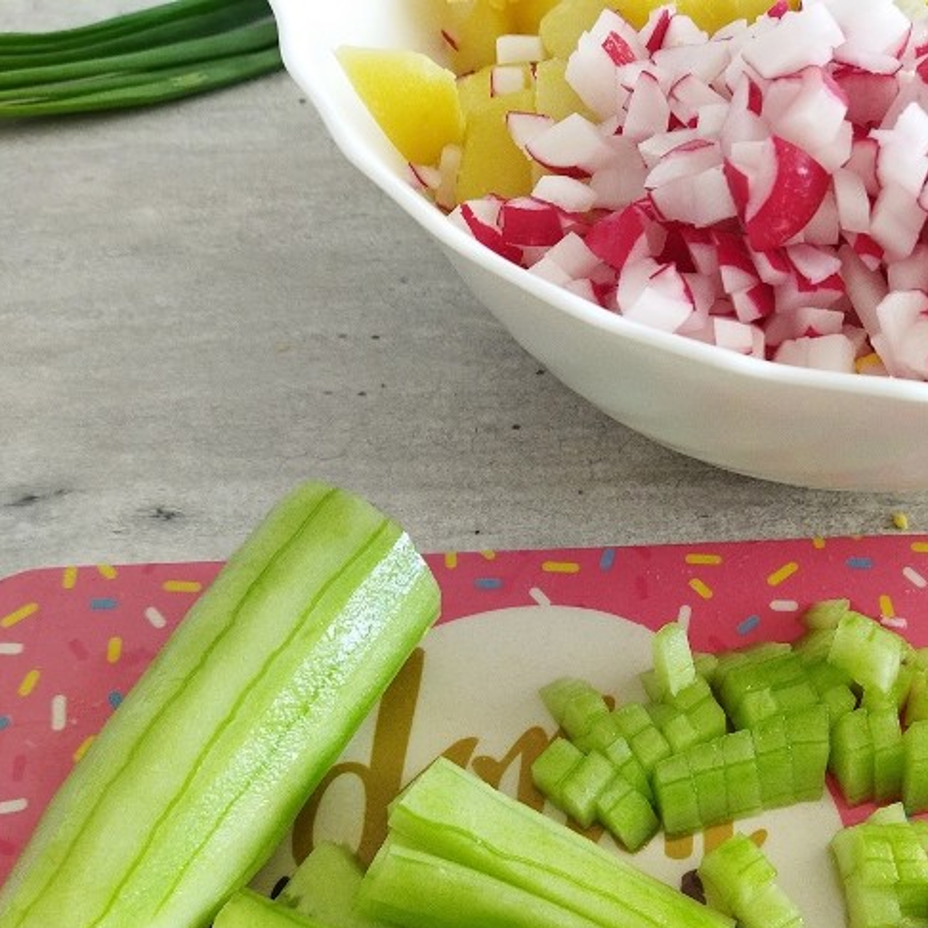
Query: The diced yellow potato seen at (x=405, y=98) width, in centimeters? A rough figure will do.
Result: Approximately 2 cm.
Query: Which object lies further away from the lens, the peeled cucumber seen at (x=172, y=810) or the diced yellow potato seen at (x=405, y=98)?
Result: The diced yellow potato is further.
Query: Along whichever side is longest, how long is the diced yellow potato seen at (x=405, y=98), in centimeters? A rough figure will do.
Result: around 3 cm
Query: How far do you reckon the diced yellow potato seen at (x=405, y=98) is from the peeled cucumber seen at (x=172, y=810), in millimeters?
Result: About 170 mm apart.
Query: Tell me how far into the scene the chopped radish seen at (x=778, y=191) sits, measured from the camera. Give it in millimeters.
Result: I'd say 401 mm.
